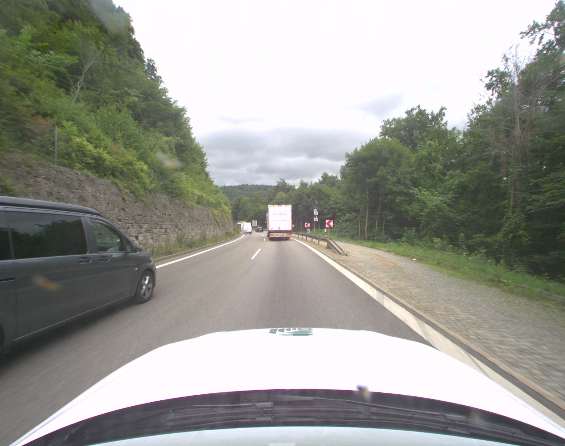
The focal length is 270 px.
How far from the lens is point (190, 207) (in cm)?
2376

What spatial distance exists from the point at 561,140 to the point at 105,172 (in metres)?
20.0

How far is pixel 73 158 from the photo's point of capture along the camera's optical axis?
36.4ft

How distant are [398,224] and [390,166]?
8.14 m

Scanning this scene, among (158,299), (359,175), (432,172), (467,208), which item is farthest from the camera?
(359,175)

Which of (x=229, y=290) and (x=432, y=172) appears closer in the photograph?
(x=229, y=290)

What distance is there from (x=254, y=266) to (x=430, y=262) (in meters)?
9.58

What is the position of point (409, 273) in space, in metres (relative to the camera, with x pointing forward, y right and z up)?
(9.38, 4.54, -1.79)

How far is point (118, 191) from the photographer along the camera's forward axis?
13.0m

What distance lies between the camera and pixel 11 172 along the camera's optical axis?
7.93 m

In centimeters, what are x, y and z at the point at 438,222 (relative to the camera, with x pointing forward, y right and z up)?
(2298, 1358, 7)

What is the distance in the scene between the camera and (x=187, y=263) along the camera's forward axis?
11899 millimetres

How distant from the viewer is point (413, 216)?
33.1 meters

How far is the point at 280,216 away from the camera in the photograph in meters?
28.3

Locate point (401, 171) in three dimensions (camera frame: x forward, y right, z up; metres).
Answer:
(28.69, 12.84, 5.45)

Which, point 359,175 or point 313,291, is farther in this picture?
point 359,175

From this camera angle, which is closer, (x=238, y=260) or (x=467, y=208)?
(x=238, y=260)

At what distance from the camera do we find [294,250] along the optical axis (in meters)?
17.3

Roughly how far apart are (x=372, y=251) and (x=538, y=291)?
13.7 metres

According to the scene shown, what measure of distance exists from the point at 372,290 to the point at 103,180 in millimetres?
12380

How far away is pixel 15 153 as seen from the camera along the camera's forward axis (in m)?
8.49

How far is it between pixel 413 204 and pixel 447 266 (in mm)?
18678

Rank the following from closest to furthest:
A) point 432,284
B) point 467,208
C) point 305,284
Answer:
point 305,284, point 432,284, point 467,208
